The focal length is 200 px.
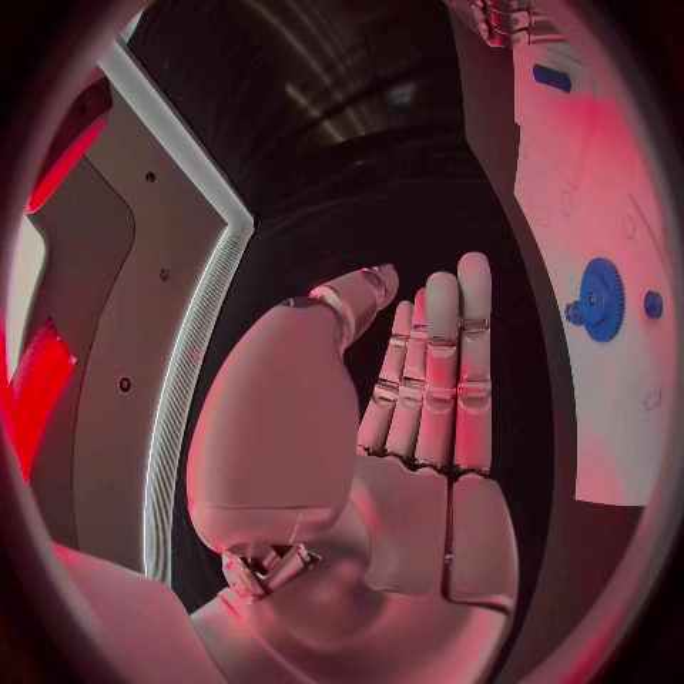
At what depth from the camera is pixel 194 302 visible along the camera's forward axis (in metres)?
1.329

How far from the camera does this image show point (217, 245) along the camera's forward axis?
1.499 meters

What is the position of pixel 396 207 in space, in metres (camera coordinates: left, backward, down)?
(-0.278, -0.915, -0.583)

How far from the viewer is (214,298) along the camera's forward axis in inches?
56.09

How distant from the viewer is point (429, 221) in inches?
31.93

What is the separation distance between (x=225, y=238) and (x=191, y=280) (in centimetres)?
46.4

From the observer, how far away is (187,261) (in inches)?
49.81

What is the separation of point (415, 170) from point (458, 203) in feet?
1.129

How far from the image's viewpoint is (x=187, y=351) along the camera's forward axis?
1.260 m

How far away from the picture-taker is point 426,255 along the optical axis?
2.550 ft

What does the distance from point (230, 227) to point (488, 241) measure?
2.047m

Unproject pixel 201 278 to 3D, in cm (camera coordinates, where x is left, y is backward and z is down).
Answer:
(125.8, -139.5, -45.9)

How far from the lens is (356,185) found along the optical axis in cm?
109.5

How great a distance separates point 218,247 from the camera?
1.497 meters

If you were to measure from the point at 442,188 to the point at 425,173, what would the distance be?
6.21 inches

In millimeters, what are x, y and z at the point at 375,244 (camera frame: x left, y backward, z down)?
(-153, -911, -397)
